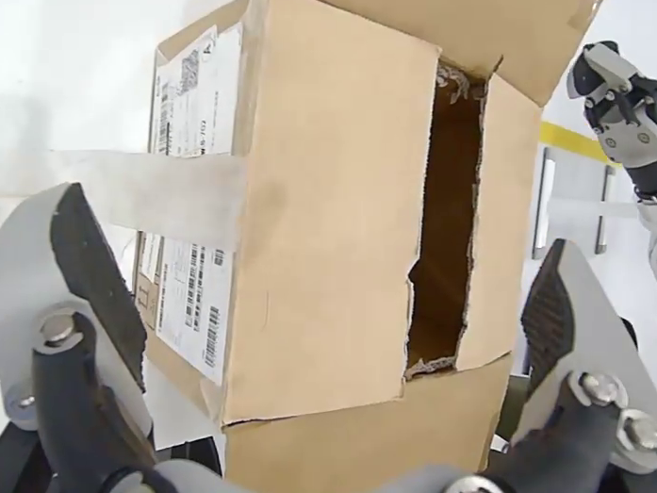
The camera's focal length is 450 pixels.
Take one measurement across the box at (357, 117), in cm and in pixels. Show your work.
Physical size ≈ 33.2 cm
Opposite edges: (156, 65), (534, 163)
Size in the image = √((534 - 156)² + (163 - 65)²) = 390 px
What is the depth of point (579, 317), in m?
0.10
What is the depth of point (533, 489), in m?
0.06
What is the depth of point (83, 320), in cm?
8.0
